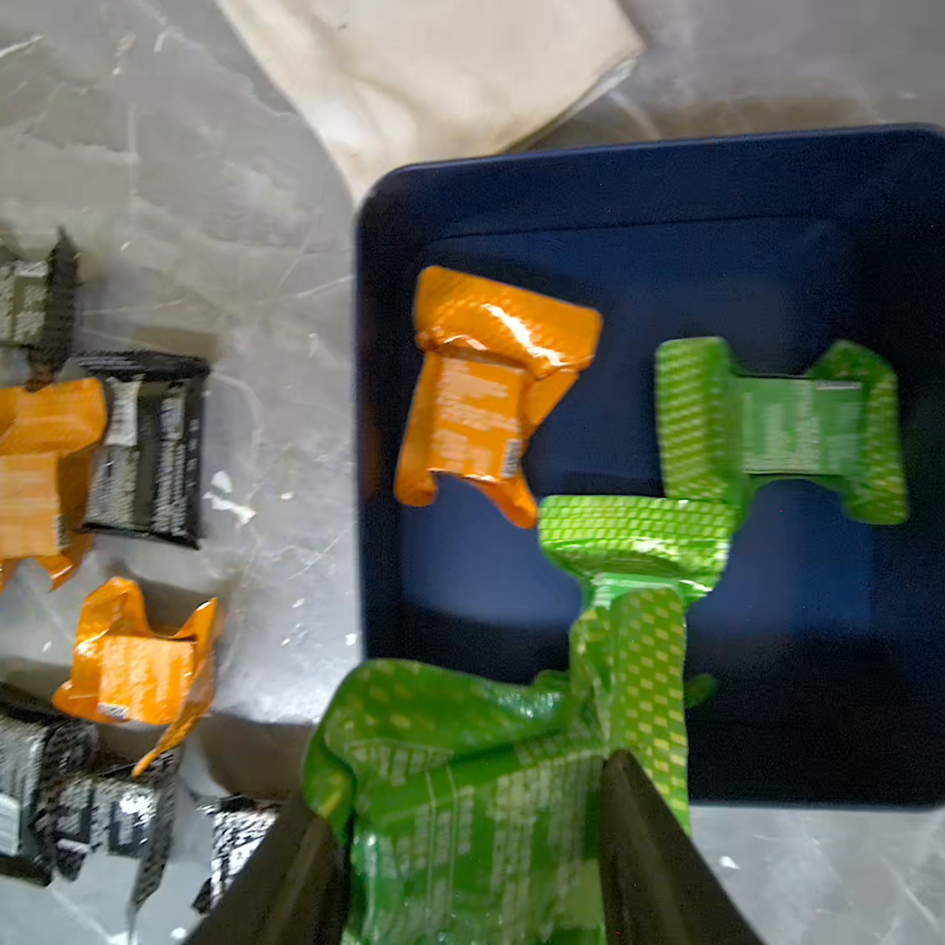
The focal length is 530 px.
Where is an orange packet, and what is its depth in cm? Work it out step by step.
Pixel: (34, 435)
Edge pixels: (36, 391), (43, 567)
Size in pixels = √((43 − 36)² + (567 − 391)²) = 176 px
Physical size ≈ 7.4 cm
Depth = focal length × physical size / size in pixels = 530 × 7.4 / 176 = 22.3 cm
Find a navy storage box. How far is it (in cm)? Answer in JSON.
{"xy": [784, 244], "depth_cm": 21.0}
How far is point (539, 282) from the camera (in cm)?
22.0
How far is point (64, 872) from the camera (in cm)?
23.2
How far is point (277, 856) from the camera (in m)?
0.069
